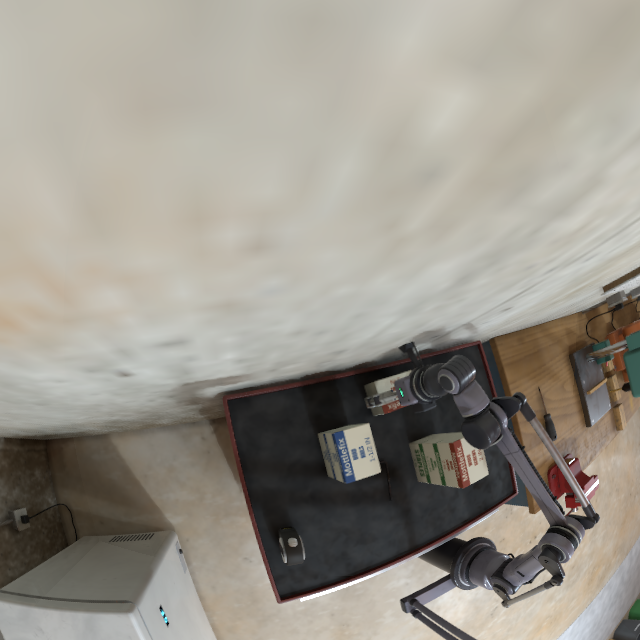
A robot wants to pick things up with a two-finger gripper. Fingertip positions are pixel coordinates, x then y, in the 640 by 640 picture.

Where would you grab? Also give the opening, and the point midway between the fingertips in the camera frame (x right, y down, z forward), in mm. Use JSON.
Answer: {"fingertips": [[275, 548], [306, 544]], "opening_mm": 60, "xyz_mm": [-55, 429, 515]}

